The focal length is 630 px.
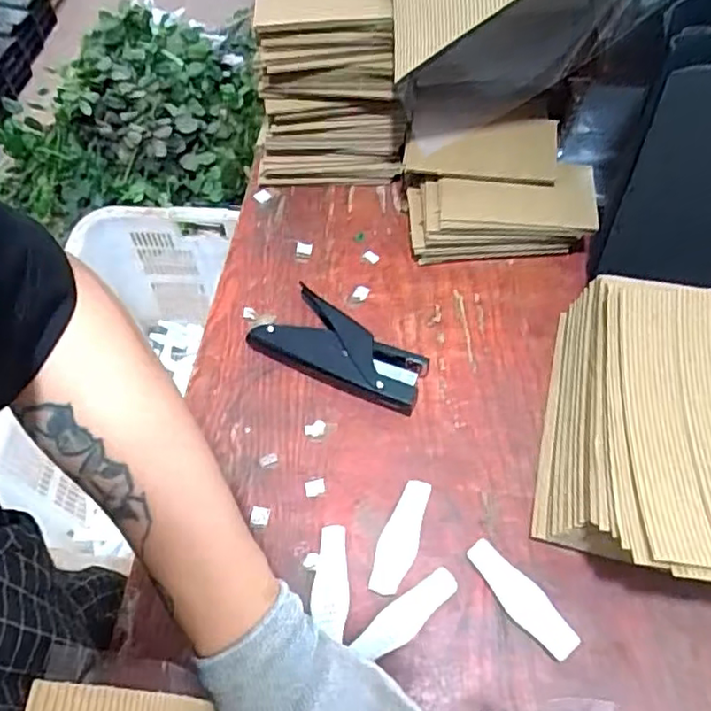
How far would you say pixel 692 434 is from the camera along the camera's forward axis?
0.428 m

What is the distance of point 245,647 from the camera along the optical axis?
0.972 ft

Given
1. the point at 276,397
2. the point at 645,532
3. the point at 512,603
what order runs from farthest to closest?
the point at 276,397, the point at 512,603, the point at 645,532

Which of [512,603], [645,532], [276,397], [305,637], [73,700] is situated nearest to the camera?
[73,700]

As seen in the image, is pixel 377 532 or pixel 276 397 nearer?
pixel 377 532

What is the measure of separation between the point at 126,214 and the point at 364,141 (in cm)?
80.0

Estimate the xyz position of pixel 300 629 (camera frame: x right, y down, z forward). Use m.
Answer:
(-0.028, 0.138, 0.317)

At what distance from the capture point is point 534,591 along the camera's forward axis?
445 mm

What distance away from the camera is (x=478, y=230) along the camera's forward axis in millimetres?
578

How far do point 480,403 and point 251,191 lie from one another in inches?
13.16

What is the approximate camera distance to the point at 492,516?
48.4cm

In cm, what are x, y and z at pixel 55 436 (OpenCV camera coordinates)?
(-14.3, 3.9, 29.8)

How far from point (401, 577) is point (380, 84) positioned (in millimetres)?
440

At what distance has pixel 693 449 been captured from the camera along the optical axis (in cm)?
42.1

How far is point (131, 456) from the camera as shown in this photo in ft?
0.985

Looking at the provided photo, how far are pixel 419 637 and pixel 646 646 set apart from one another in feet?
0.510

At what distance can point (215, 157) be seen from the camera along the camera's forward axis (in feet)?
5.744

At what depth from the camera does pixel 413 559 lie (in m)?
0.464

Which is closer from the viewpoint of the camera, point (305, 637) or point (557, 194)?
point (305, 637)

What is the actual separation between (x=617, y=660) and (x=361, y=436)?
238mm

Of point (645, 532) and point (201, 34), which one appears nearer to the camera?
point (645, 532)

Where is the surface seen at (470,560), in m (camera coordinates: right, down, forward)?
(0.084, 0.150, 0.464)

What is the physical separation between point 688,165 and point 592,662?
0.379m
